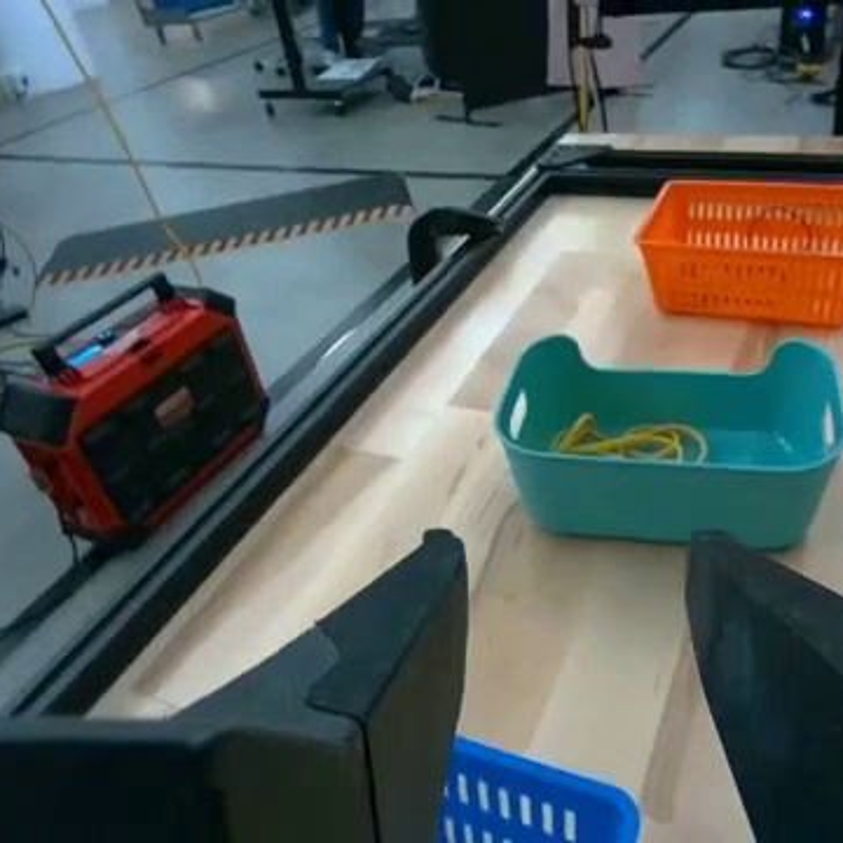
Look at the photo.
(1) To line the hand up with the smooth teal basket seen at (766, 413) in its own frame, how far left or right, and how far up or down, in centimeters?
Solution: Go 12 centimeters right and 7 centimeters down.
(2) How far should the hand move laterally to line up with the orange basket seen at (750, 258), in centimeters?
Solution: 14 centimeters right.
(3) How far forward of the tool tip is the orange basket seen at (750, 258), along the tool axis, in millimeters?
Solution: I'd say 389 millimeters.
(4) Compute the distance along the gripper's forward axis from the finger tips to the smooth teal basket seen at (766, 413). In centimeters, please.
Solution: 27 centimeters.
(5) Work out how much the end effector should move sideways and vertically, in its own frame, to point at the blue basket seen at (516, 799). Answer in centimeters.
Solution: Shift 1 centimeter left and 13 centimeters down.
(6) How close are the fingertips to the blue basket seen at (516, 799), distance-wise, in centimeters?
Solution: About 15 centimeters straight-line.
